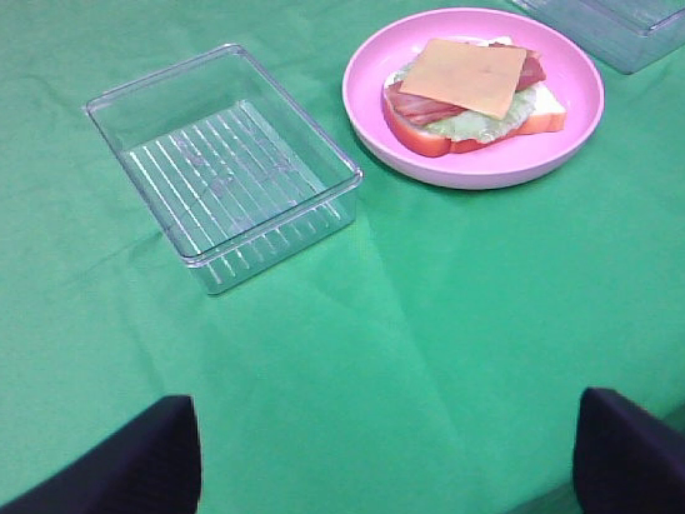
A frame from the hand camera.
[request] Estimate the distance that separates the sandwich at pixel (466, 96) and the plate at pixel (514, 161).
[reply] Straight line: 6.4 cm.
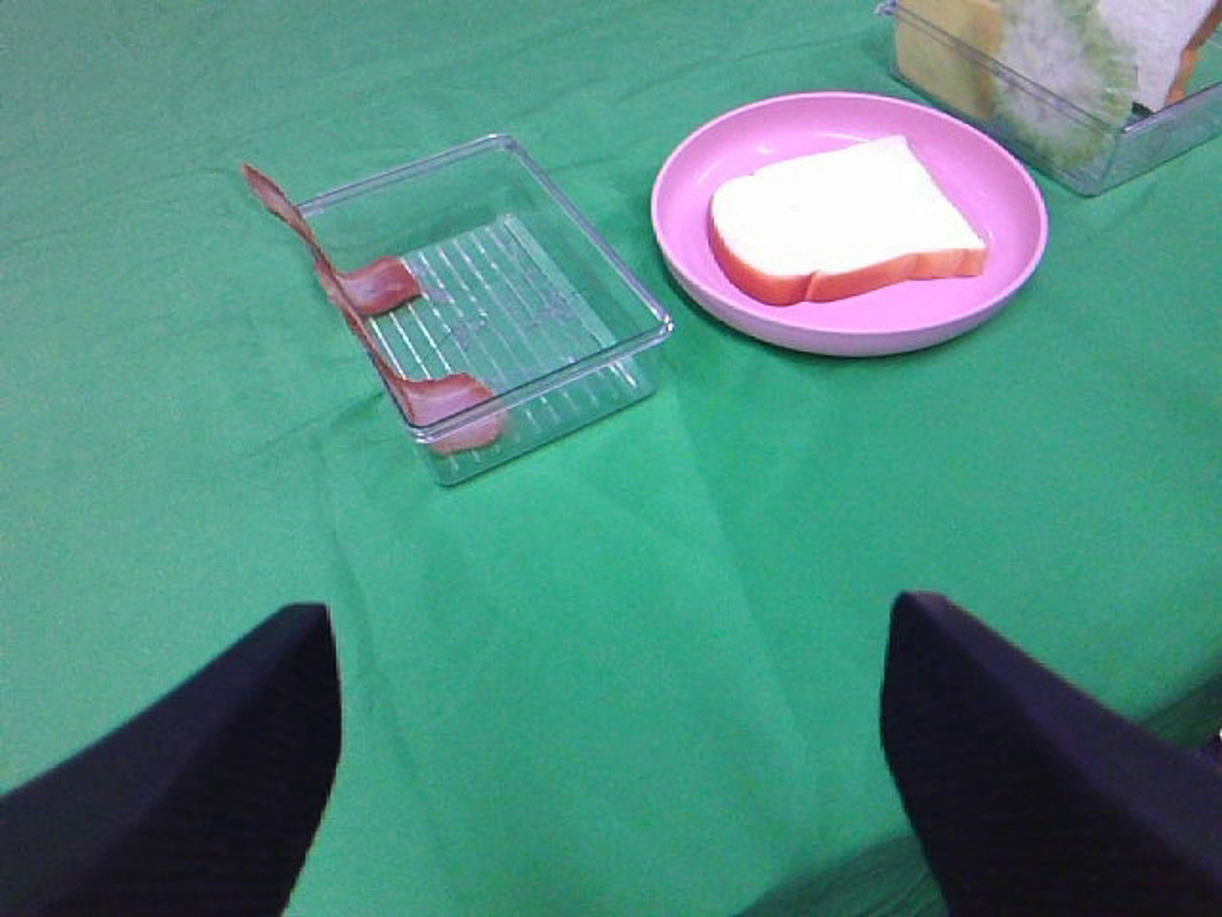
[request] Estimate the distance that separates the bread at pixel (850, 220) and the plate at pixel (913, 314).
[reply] Straight line: 6.3 cm.
